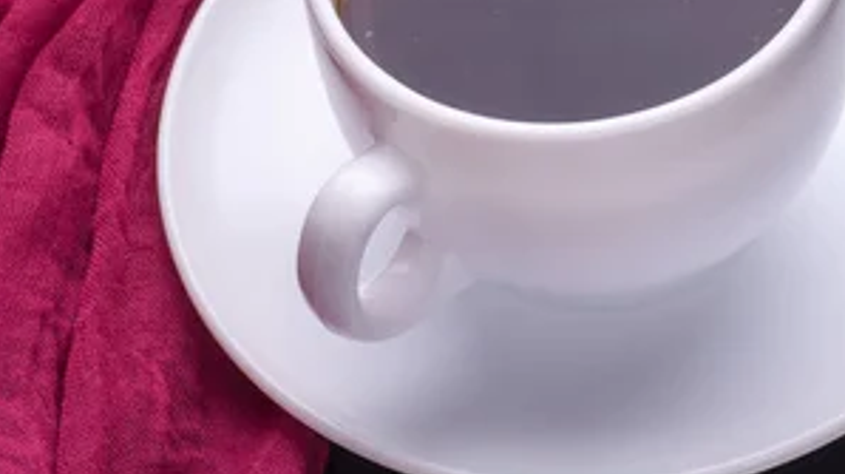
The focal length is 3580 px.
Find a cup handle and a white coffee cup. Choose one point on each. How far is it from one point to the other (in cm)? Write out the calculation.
Cup handle: at (350, 242), depth ≈ 52.8 cm
White coffee cup: at (571, 166), depth ≈ 53.2 cm
Difference in the image plane ≈ 3.4 cm
Depth difference = 53.2 − 52.8 = 0.4 cm
Straight-line distance = √(difference in the image plane² + depth difference²) = √(3.4² + 0.4²) = 3.4 cm
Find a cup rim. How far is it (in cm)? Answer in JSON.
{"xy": [639, 117], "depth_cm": 52.9}
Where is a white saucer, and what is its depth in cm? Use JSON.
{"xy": [696, 342], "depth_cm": 58.6}
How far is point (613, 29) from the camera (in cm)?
56.3
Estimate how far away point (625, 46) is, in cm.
56.1
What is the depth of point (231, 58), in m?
0.612
